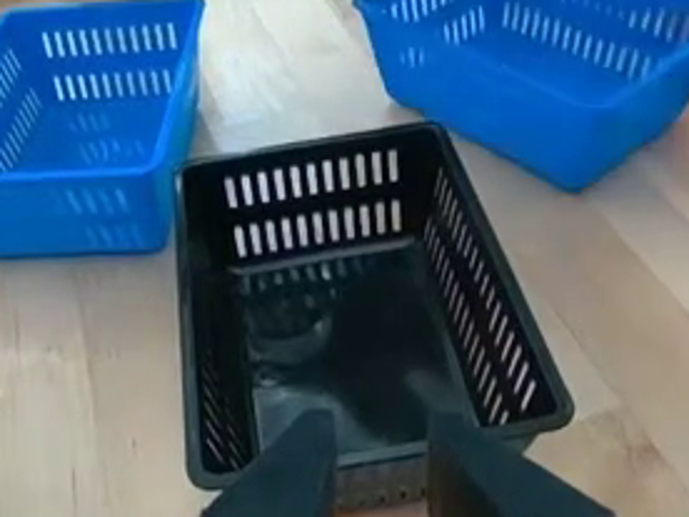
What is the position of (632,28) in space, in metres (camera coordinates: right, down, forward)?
(0.145, -0.115, 0.424)

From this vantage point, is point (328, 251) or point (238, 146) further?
point (238, 146)

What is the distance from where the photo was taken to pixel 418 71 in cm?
41.4

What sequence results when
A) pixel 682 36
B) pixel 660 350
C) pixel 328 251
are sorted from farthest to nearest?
pixel 682 36
pixel 328 251
pixel 660 350

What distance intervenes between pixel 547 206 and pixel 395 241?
0.08m

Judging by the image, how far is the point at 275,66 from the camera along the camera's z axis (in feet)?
1.62

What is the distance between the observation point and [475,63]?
37.9 cm

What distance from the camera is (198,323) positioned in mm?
275

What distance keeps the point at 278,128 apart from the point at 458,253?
0.545ft

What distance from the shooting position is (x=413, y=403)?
29.9 cm

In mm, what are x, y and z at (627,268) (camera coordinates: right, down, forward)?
(120, 5, 349)

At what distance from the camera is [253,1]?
56.1 centimetres

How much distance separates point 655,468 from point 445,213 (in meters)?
0.12

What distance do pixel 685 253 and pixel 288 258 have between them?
0.17 meters

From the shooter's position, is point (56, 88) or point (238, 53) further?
point (238, 53)

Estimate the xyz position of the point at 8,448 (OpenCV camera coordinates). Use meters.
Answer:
(-0.127, 0.072, 0.295)

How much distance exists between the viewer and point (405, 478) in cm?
24.8

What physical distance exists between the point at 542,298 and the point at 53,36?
299 mm

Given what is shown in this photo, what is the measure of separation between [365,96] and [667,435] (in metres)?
0.26

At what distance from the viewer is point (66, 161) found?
0.44m

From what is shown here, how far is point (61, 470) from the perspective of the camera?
0.937 feet

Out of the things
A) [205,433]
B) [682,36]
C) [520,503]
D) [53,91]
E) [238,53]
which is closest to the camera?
[520,503]

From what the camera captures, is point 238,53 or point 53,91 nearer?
point 53,91
